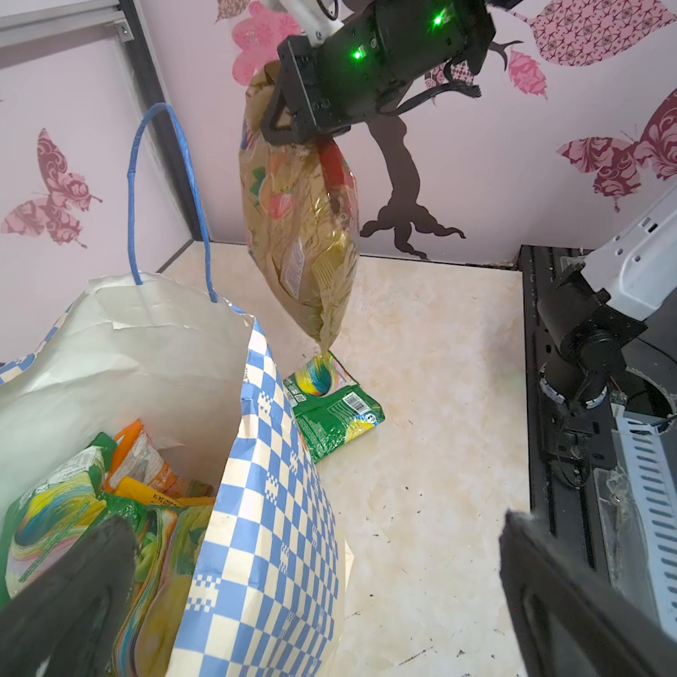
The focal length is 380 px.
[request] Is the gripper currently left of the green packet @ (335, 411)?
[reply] yes
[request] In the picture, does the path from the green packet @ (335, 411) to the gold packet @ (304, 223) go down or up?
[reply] up
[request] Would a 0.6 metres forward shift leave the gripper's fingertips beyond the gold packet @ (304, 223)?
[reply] yes
